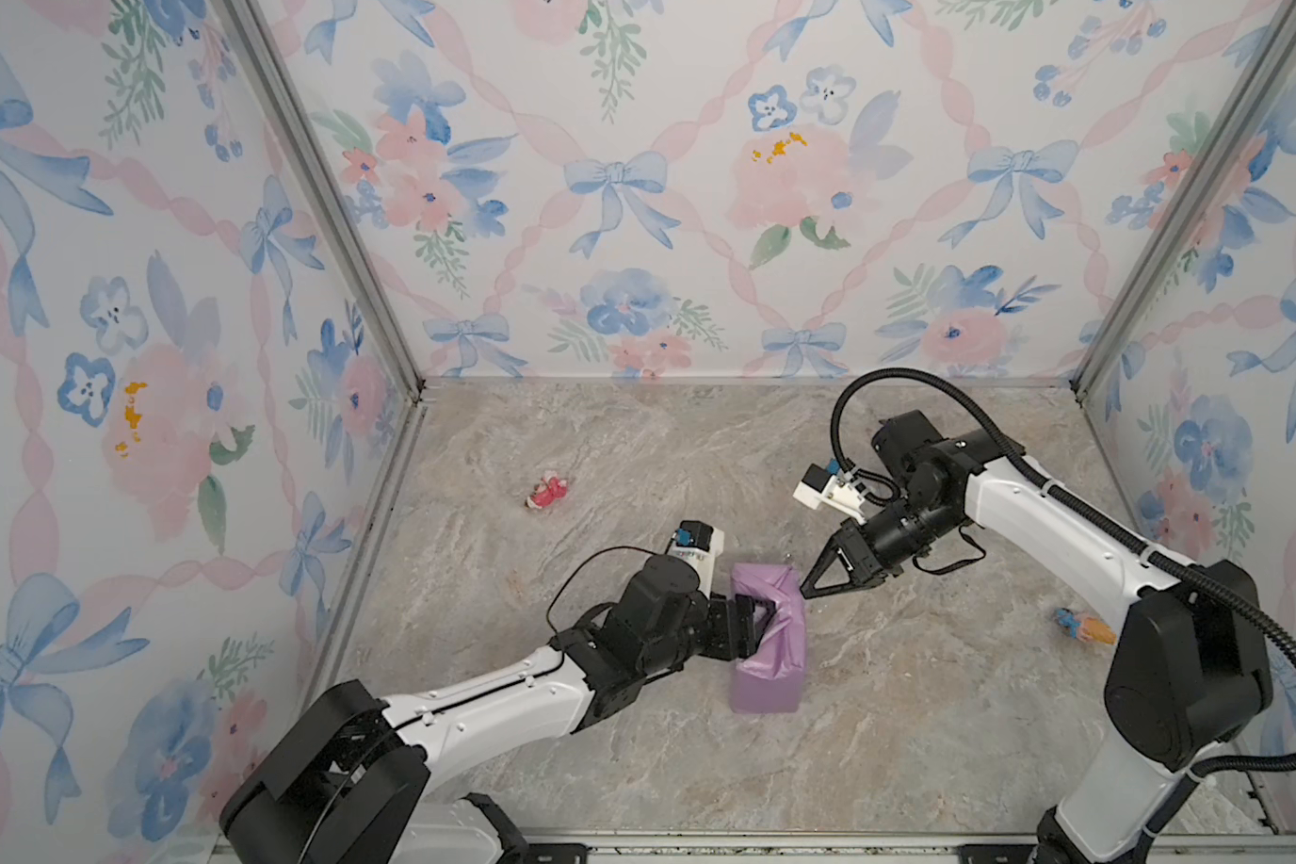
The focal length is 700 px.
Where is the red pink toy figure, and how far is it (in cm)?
(548, 489), 106.2 cm
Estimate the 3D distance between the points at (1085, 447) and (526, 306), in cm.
95.6
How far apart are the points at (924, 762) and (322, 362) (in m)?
0.973
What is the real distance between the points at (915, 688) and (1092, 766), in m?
0.305
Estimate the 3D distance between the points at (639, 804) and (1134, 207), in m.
1.062
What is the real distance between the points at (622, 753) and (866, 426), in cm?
64.9
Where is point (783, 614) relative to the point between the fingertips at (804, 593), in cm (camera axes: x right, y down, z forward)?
-2.2, 3.0, 2.5
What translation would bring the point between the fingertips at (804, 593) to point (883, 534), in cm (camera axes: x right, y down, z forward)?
7.5, -7.2, -5.7
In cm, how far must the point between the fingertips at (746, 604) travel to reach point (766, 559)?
18.4
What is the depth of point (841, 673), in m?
0.915
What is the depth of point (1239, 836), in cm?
79.7
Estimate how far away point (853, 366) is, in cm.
127.6
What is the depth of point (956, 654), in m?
0.929
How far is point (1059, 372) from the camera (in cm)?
129.0
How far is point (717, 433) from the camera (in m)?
1.178
